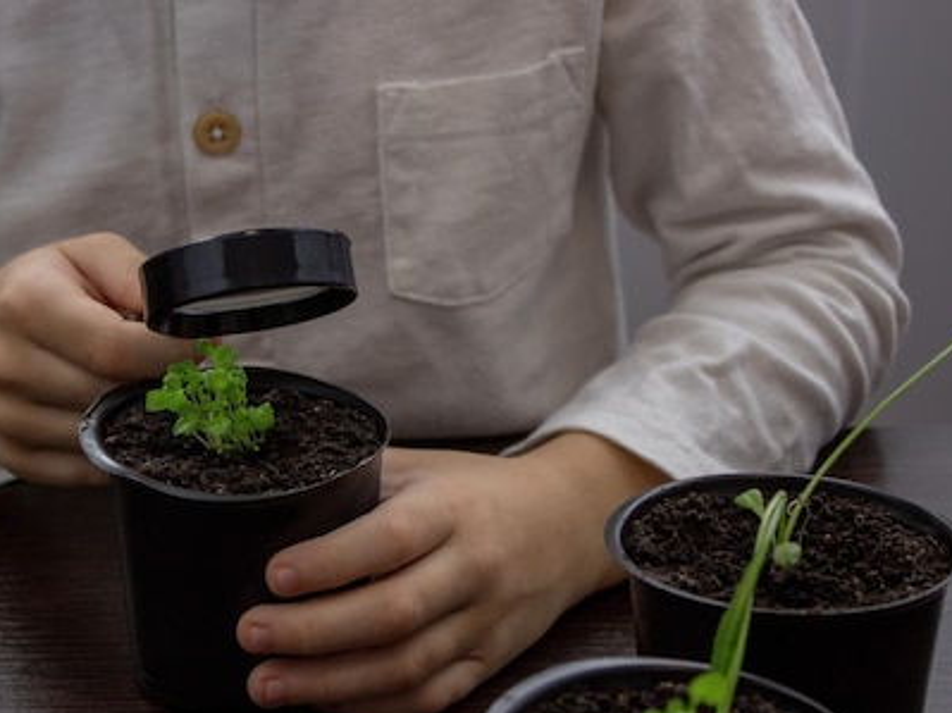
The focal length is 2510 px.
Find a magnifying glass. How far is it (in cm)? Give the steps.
Location: (246, 282)
Edges: (146, 296), (351, 265)
Span in the image = sqrt((351 - 146)**2 + (296 - 265)**2) = 207 px
True span ~ 6.4 cm
Depth = focal length * true span / span in the image = 2510 * 6.4 / 207 = 77.6 cm
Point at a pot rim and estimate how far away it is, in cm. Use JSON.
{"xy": [678, 666], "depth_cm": 65.7}
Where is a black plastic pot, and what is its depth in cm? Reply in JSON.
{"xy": [817, 642], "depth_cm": 67.9}
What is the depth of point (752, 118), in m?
1.02
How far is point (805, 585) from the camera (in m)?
0.70
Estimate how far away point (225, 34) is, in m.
1.03
